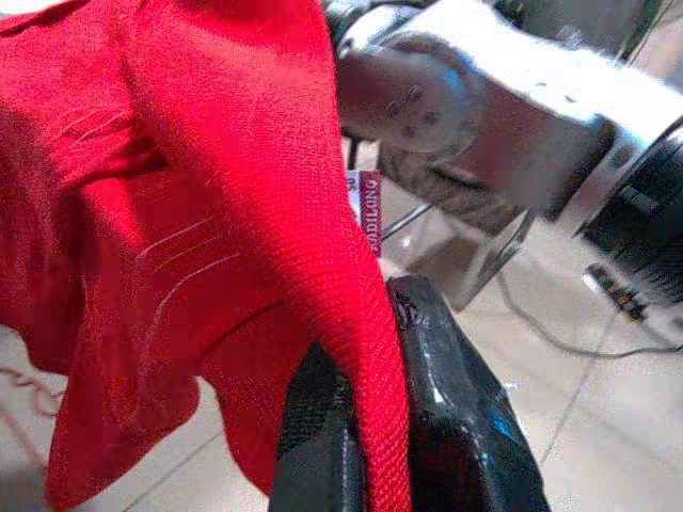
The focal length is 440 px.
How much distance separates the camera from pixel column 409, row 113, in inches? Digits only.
6.4
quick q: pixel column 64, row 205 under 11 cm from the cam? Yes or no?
no
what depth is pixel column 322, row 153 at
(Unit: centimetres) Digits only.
8.1
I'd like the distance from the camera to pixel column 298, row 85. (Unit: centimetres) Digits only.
10.2
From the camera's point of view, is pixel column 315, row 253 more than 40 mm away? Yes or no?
yes
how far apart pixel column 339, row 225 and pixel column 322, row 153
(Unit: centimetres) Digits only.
1.8
